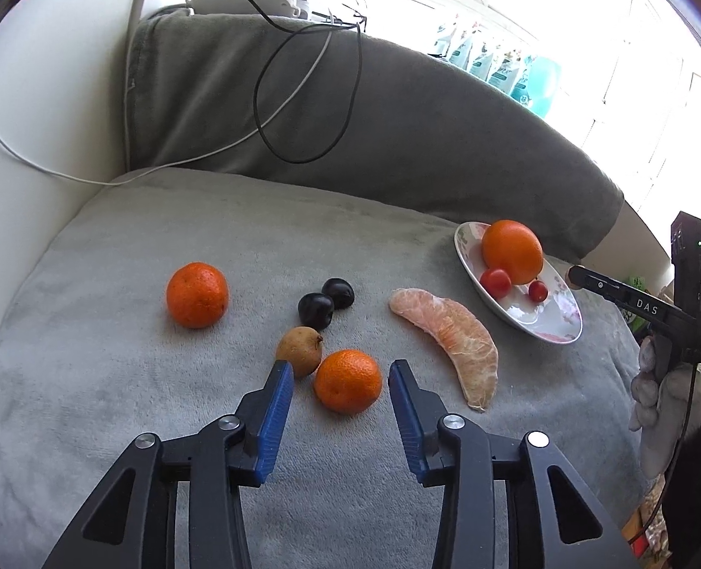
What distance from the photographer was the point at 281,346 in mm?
155

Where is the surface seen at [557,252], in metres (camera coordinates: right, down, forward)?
(0.395, -0.063, 0.449)

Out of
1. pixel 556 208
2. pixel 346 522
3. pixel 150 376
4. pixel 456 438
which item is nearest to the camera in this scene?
pixel 456 438

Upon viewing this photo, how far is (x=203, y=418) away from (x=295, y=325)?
3.34 inches

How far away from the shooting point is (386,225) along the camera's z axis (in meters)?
0.306

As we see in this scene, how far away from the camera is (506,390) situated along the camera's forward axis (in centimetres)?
19.3

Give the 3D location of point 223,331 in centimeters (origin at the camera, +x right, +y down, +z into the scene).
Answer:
(-7.8, 2.9, 16.6)

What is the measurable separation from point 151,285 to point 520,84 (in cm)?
87.3

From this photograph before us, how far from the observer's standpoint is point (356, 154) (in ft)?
1.047

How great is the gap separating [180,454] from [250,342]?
0.362 ft

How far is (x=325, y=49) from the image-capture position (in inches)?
8.86

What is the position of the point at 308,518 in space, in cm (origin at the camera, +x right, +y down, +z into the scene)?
(-1.9, 10.9, 10.2)

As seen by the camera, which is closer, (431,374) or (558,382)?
(431,374)

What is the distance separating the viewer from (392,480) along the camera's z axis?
127 mm

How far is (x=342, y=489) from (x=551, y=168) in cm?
46.9

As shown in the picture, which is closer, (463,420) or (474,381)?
(463,420)

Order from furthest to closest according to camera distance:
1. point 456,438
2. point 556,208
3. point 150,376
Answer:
point 556,208, point 150,376, point 456,438

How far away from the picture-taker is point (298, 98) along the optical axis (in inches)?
10.30

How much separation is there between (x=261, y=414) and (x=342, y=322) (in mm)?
123

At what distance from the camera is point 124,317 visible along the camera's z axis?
144 mm

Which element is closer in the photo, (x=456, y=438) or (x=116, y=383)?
(x=456, y=438)

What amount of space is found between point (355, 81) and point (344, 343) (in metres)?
0.263

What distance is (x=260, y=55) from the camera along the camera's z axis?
8.58 inches
